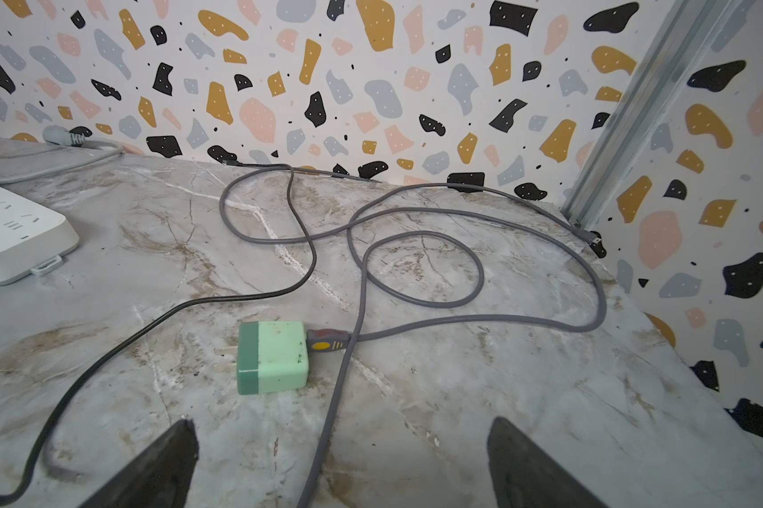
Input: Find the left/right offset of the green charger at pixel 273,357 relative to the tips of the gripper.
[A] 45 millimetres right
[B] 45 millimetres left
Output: B
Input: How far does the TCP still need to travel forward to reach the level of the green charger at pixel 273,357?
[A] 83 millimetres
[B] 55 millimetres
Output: A
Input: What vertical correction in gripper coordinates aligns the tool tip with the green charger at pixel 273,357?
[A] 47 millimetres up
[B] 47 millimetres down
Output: B
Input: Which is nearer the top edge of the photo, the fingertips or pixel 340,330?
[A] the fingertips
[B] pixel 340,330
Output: B
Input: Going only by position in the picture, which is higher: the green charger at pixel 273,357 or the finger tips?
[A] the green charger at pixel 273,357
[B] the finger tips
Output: A
